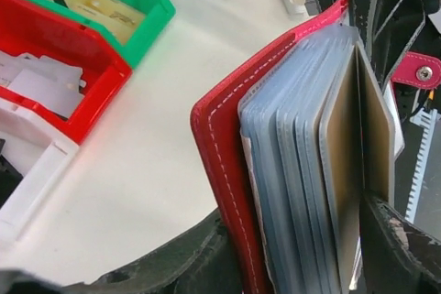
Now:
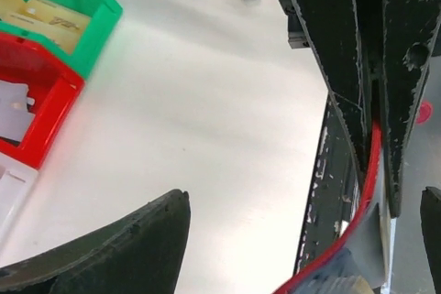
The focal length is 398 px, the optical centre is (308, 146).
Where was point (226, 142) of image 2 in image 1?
hidden
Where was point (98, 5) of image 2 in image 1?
[154, 5]
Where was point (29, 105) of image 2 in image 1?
[81, 87]
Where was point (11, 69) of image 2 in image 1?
[70, 52]
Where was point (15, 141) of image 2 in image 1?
[63, 117]
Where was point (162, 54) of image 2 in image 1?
[206, 55]
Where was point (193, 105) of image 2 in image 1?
hidden
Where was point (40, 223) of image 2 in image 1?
[74, 195]
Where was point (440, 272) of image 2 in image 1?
on the gripper
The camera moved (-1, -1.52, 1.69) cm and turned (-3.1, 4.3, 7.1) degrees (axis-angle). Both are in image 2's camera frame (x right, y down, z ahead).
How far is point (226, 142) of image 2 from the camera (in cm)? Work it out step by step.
Same point in image 1: hidden, so can't triangulate
Estimated depth ~ 52.7 cm
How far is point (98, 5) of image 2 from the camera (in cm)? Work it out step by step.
Same point in image 1: (154, 5)
Lens distortion: small
With the camera's turn undone = (154, 5) rotated by (3.1, -4.3, -7.1) degrees = (96, -2)
Disparity in y = -2 - 5 = -7 px, too small to triangulate
Estimated depth ~ 51.1 cm
